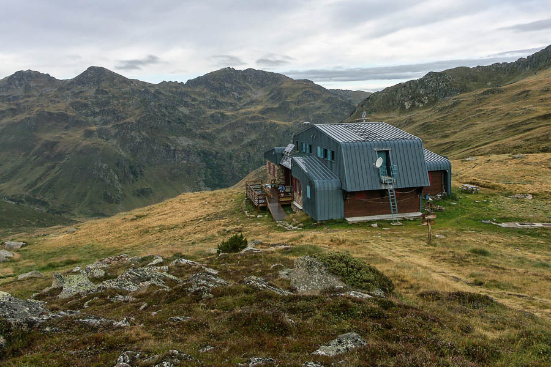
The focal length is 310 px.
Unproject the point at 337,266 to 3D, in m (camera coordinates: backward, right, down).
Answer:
(-12.45, 2.47, 3.35)

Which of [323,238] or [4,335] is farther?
[323,238]

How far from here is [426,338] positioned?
283 inches

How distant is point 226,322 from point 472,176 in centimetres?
4435

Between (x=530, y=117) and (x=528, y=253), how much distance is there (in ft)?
254

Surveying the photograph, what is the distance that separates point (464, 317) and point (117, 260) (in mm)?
23331

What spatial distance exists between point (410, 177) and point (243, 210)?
19.6 meters

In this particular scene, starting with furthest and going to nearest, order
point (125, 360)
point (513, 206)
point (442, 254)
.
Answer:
point (513, 206)
point (442, 254)
point (125, 360)

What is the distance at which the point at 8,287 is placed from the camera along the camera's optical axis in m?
17.3

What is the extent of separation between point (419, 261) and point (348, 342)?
500 inches

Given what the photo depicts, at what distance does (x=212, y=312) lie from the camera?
916cm

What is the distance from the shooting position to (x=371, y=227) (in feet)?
88.2

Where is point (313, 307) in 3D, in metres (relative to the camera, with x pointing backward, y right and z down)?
(-9.22, 1.14, 3.70)

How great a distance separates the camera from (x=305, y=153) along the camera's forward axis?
38.5 metres

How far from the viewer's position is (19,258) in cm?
3122

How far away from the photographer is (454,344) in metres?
6.89

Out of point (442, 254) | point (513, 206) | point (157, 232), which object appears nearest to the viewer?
point (442, 254)

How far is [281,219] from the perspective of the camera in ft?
103

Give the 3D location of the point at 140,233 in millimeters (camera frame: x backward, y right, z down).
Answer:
(-37469, -16311, 6029)

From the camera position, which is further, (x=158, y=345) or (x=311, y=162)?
(x=311, y=162)

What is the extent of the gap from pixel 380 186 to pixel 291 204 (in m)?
10.7

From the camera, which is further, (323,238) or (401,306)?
(323,238)

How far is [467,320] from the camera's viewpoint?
357 inches
